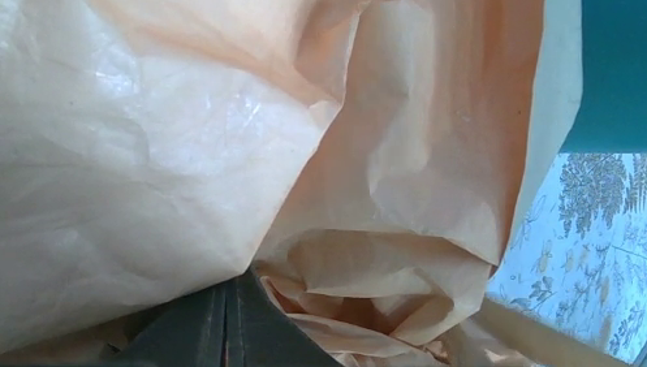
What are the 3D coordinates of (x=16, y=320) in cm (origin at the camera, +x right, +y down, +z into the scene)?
(-4.7, 2.1, 8.0)

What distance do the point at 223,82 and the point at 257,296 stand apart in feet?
0.136

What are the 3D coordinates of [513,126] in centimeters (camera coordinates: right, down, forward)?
(4.0, -1.2, 12.6)

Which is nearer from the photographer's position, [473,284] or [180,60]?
[180,60]

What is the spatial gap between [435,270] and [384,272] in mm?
12

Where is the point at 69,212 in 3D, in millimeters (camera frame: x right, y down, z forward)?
(-39, 4, 80)

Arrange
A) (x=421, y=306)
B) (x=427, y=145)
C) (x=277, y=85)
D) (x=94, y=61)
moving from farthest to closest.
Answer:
(x=421, y=306) → (x=427, y=145) → (x=277, y=85) → (x=94, y=61)

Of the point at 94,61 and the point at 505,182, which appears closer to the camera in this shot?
the point at 94,61

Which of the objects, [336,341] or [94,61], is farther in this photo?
[336,341]

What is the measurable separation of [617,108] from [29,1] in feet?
0.659

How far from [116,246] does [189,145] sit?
20 mm

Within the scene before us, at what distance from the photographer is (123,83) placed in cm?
7.9

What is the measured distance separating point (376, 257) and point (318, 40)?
53 millimetres

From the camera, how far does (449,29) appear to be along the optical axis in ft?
0.401

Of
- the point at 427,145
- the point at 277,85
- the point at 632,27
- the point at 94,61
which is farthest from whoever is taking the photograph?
the point at 632,27

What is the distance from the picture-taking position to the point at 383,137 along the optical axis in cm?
12.0

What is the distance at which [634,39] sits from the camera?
198 mm

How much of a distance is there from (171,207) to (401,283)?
0.221 feet

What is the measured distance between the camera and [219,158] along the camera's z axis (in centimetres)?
9.4

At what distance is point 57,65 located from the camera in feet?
0.241

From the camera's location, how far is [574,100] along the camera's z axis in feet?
0.443

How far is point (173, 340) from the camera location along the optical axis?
8.4 cm

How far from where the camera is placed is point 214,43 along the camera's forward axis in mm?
95
